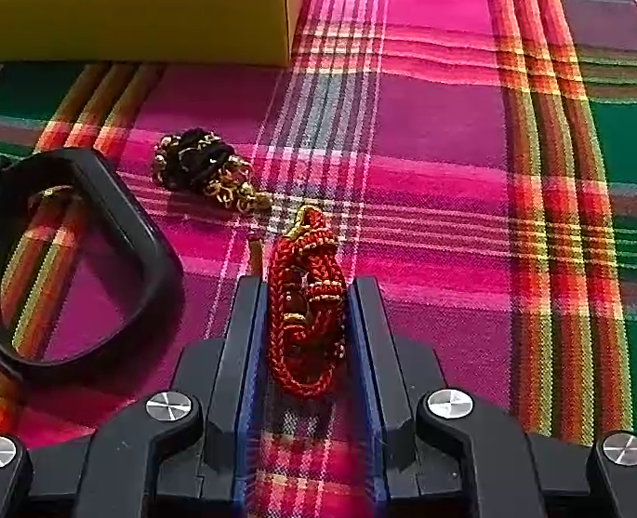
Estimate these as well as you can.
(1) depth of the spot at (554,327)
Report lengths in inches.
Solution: 5
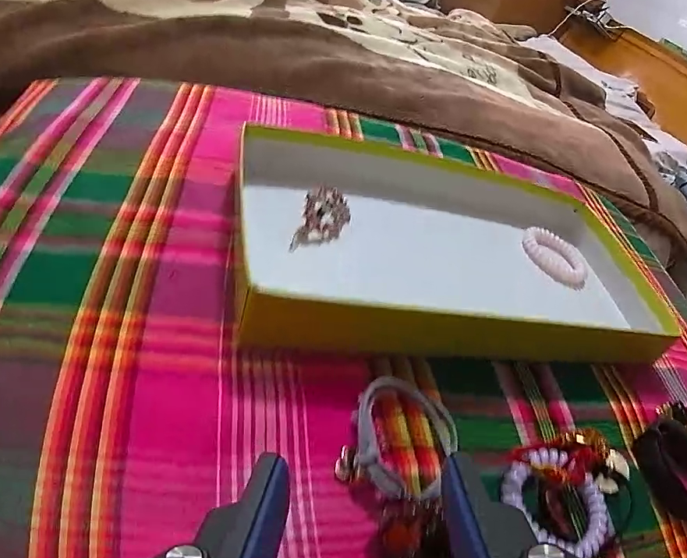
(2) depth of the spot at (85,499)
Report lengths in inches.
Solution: 5
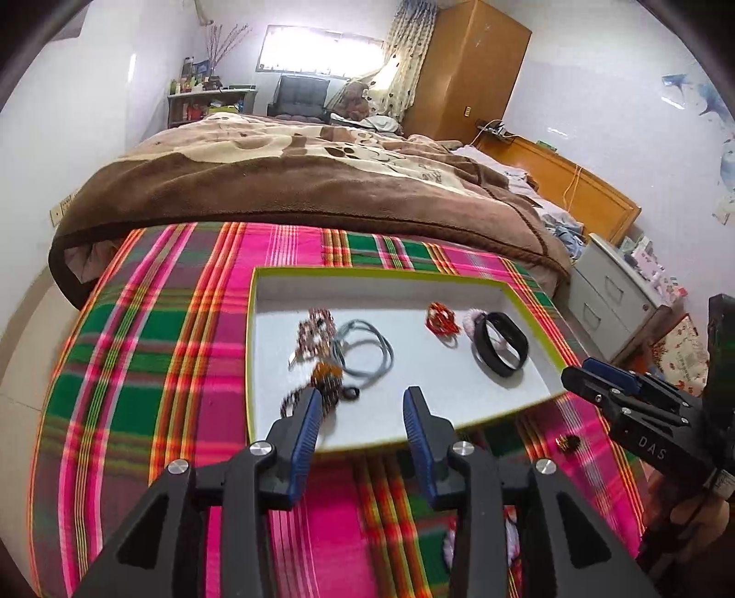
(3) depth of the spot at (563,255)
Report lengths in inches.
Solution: 34
